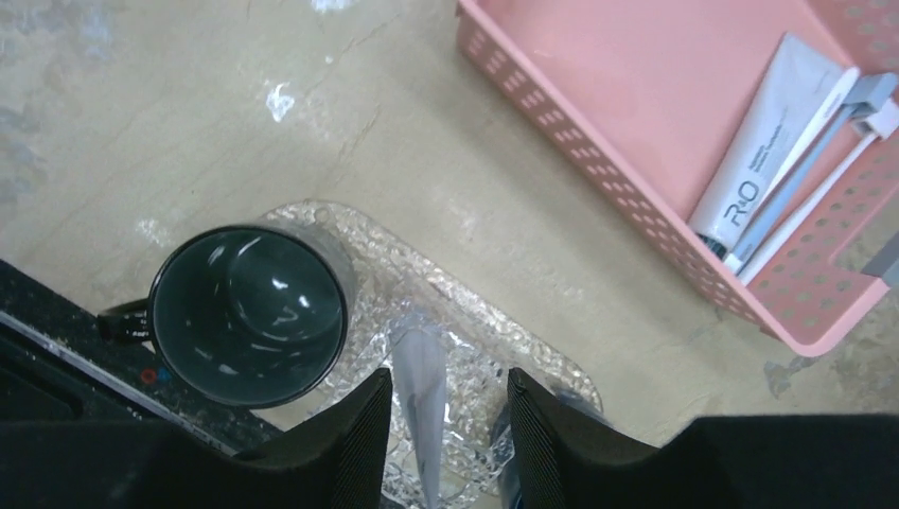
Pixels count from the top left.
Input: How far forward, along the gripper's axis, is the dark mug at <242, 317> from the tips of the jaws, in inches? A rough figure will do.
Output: approximately 4 in
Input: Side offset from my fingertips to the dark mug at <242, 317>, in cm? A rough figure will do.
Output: 13 cm to the left
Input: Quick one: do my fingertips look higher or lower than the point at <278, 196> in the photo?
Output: lower
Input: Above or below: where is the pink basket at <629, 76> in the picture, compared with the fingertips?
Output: above
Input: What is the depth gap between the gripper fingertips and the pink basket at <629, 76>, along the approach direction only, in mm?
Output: approximately 224 mm
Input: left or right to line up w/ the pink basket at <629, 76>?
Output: right
